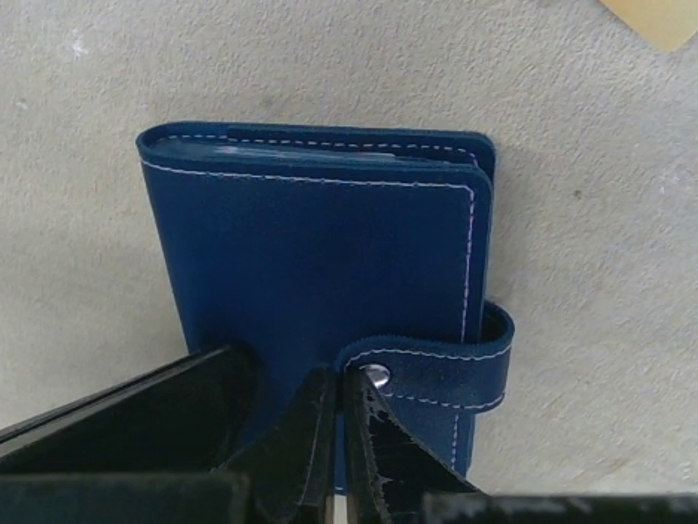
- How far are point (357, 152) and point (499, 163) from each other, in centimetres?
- around 3.0 centimetres
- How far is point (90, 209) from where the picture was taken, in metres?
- around 0.166 metres
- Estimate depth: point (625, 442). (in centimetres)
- around 17.0 centimetres
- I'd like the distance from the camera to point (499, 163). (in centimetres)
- around 13.6 centimetres
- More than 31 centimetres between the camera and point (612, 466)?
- no
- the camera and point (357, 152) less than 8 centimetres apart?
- no
